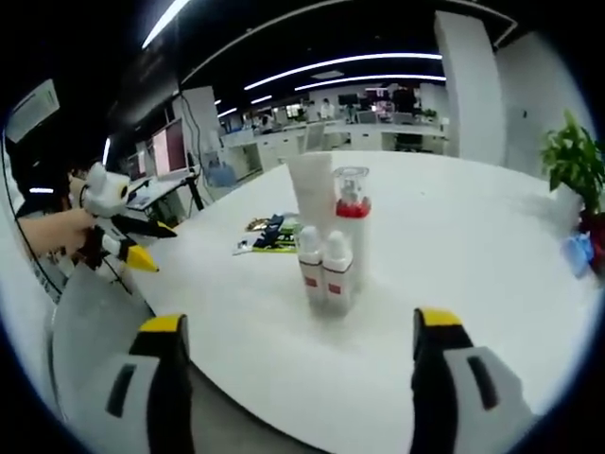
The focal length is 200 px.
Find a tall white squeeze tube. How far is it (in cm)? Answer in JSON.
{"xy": [309, 169], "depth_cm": 22.2}
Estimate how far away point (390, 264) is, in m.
0.294
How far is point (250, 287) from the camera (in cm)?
31.0
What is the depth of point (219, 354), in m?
0.204
